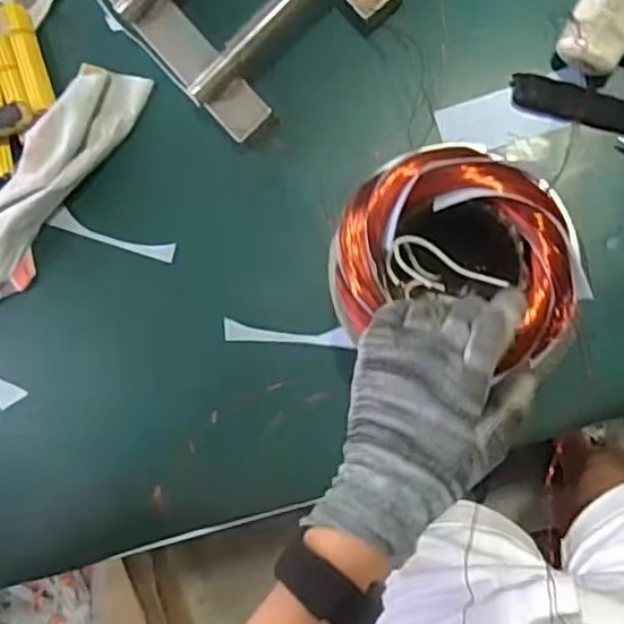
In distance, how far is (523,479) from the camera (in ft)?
3.797

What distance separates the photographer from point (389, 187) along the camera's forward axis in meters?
0.397

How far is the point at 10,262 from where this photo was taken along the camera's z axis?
1.974 ft

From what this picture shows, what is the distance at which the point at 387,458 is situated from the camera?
358mm

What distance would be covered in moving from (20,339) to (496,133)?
44.1 centimetres

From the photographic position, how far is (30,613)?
1131 mm

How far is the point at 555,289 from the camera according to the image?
14.86 inches

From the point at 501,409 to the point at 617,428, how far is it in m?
0.940

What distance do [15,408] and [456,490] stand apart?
0.425 m

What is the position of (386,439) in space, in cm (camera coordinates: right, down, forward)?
(4.0, 6.7, 35.8)

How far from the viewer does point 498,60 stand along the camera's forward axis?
21.48 inches

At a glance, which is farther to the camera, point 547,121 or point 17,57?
point 17,57

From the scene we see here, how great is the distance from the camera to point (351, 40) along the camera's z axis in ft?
1.839

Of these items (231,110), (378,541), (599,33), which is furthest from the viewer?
(231,110)

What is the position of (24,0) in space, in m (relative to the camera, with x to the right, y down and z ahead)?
(-0.246, -0.268, 0.615)

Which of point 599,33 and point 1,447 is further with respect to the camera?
point 1,447

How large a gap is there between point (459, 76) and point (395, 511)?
361 mm

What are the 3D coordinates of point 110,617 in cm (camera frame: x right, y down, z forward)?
(-30.4, 46.6, 107.2)

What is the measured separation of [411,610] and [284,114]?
15.93 inches

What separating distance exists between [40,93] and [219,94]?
0.540 feet

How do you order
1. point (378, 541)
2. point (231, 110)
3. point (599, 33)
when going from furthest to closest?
point (231, 110)
point (599, 33)
point (378, 541)

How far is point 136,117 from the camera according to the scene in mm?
598

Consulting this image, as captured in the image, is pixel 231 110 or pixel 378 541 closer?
pixel 378 541
